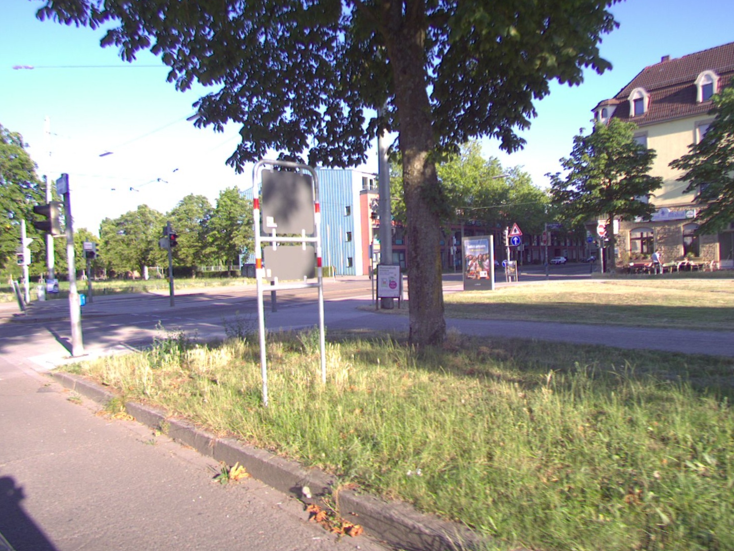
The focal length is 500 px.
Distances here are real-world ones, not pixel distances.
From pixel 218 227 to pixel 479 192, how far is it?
107 feet

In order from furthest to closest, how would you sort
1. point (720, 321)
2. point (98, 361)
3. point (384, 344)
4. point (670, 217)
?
1. point (670, 217)
2. point (720, 321)
3. point (98, 361)
4. point (384, 344)

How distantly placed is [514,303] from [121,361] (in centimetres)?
1105

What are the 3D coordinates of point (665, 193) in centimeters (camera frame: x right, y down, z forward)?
(2281, -608, 3792)

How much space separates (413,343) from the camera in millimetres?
7433

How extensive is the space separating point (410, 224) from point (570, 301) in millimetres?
10251

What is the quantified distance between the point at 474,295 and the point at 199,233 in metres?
48.6

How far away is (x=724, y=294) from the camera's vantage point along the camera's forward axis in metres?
15.4

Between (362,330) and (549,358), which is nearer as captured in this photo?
(549,358)

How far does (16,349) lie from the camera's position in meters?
11.3

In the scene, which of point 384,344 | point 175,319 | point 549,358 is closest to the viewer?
point 549,358

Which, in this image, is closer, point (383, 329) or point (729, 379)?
point (729, 379)

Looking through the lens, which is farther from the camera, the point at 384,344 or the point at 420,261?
the point at 384,344

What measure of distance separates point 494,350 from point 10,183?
37.4 meters

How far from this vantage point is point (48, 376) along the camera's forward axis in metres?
8.09

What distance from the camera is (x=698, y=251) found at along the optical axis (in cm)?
4217

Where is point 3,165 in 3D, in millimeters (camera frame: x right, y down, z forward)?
(-26613, -7833, 37535)

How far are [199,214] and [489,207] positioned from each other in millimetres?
36906

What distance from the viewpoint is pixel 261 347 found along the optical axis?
27.2ft

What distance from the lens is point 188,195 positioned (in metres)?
63.3

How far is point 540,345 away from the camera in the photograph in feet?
23.9

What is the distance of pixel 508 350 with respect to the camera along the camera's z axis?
7.10 metres

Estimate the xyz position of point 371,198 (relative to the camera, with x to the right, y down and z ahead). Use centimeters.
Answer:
(56, -965, 6467)
